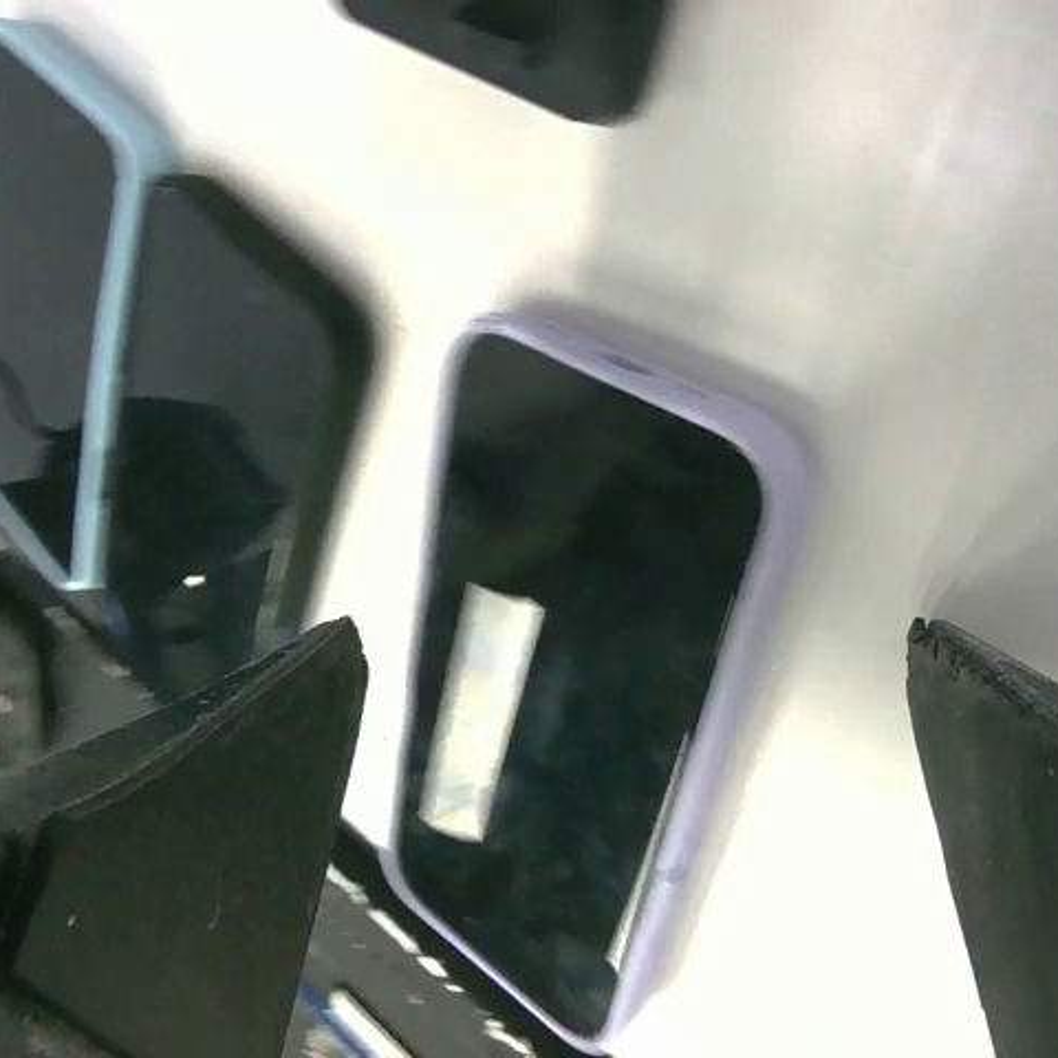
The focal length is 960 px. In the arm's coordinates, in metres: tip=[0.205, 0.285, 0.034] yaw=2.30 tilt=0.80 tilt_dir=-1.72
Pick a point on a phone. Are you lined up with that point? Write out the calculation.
Phone: at (624, 479)
Going straight down, the gripper lands at: (694, 602)
Gap right in the picture ≈ -0.014 m
Gap up in the picture ≈ 0.020 m
Picture right, in the arm's axes = (cos(yaw), sin(yaw)) = (cos(2.30), sin(2.30)) = (-0.666, 0.746)
Picture up, in the arm's axes = (-sin(yaw), cos(yaw)) = (-0.746, -0.666)
Move = gap right * picture right + gap up * picture up = -0.014 * (-0.666, 0.746) + 0.020 * (-0.746, -0.666) = (-0.006, -0.024) m
Goal = tip + move = (0.205, 0.285) + (-0.006, -0.024) = (0.199, 0.261) m
Distance to move = sqrt((-0.006)^2 + (-0.024)^2) = 0.025 m
Lined up (within 0.02 m)? 0.025 >= 0.02, so no
